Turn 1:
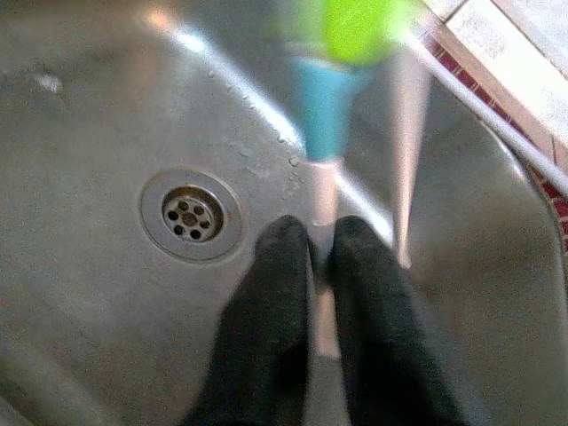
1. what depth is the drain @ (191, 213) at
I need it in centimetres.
28.2
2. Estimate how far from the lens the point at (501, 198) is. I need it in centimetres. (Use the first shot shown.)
27.5
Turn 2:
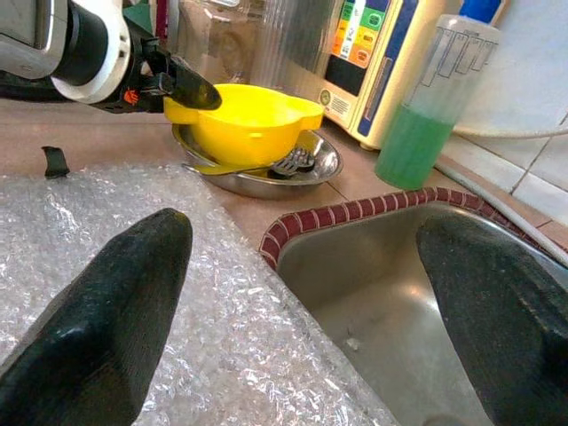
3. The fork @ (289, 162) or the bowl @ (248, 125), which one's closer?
bowl
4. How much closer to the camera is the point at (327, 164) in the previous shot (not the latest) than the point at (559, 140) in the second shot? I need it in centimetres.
33.1
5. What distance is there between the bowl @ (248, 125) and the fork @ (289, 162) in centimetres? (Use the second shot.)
8.1
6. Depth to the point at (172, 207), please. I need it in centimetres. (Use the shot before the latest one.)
27.5
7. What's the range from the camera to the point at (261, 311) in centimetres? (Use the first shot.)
6.2
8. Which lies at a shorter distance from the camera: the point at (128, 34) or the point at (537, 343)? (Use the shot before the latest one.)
point at (537, 343)
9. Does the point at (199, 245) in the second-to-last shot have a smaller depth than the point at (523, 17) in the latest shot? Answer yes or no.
yes
